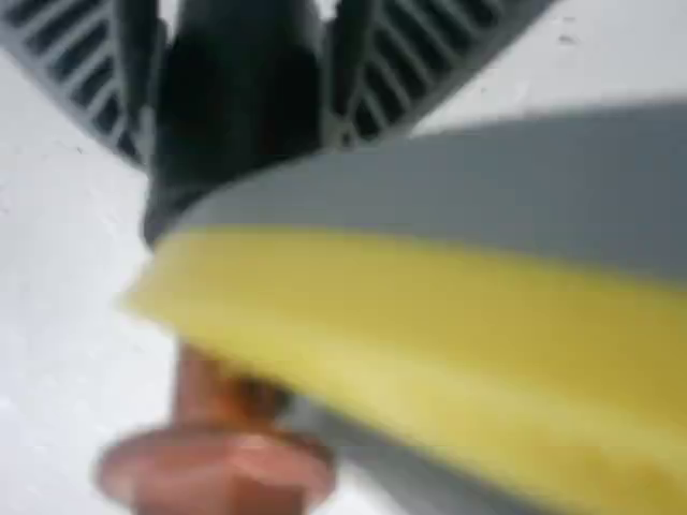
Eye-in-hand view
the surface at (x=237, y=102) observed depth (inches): 3.1
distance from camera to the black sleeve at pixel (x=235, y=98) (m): 0.079
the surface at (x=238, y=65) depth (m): 0.081
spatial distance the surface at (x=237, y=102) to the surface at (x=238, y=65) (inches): 0.3
